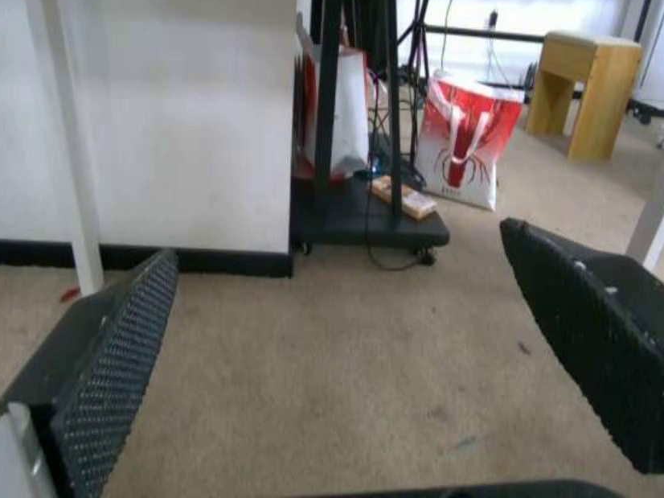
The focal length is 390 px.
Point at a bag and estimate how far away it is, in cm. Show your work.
Position in the image: (471, 118)
Edges: (422, 128), (502, 150)
Apparent size = sqrt((502 - 422)**2 + (150 - 128)**2) = 83 px
Physical size ~ 25.3 cm
Distance from the camera = focal length * physical size / apparent size = 390 * 25.3 / 83 = 118.9 cm
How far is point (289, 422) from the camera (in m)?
0.64
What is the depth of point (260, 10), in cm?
74.2
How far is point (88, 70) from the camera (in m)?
0.76
